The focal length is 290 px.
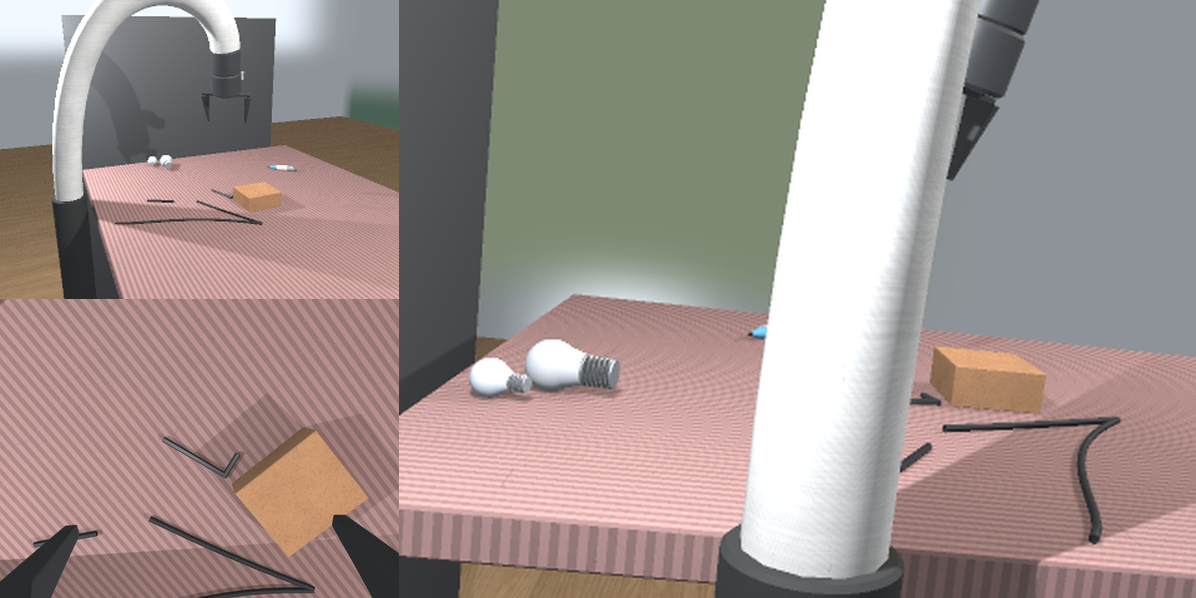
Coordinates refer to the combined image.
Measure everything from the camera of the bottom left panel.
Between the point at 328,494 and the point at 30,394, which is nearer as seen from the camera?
the point at 328,494

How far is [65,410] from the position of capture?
12.35 inches

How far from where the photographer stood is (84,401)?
0.312 meters

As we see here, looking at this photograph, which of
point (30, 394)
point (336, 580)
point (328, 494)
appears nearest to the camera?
point (328, 494)

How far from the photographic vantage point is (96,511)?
0.330 meters

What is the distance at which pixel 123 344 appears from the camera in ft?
0.993

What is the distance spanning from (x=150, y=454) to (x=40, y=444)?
0.393ft

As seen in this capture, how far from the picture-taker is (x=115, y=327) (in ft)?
0.985

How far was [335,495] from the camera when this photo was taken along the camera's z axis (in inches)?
11.10

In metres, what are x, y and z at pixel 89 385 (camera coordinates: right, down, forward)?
(-0.116, -0.066, 0.310)

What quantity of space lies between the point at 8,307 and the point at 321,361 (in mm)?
325

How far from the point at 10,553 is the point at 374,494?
0.416 m

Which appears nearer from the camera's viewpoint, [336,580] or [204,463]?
[204,463]

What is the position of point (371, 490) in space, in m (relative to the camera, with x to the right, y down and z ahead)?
(0.188, 0.045, 0.320)

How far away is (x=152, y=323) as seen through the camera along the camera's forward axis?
299mm

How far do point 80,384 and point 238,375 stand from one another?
0.546 feet

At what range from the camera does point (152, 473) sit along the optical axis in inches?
12.68
